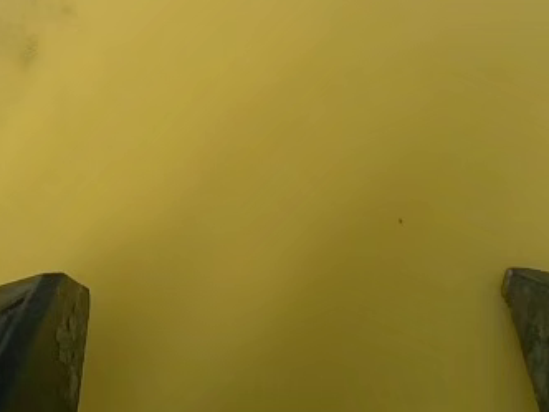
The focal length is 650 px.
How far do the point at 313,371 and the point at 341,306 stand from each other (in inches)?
0.44

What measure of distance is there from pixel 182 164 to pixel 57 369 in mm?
48

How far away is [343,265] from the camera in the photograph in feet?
0.344

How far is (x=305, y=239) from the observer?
0.107 meters

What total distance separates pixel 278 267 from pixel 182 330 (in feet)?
0.060

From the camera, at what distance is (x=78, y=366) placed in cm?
8.7

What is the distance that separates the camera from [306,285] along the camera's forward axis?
4.08 inches

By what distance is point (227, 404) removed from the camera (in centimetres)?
9.3

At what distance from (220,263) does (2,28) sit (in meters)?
0.072

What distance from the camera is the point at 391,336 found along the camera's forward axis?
10.0 cm

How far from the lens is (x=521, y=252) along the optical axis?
0.107 metres

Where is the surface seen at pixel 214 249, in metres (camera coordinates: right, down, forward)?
(-0.010, 0.007, 0.107)

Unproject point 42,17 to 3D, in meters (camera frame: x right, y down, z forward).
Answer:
(-0.048, -0.039, 0.134)

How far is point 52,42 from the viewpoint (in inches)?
5.16

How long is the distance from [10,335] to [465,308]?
0.218ft

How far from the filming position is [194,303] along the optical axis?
4.00 inches

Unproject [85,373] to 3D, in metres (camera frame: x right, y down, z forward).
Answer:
(-0.028, 0.025, 0.095)

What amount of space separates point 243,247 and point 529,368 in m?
0.047
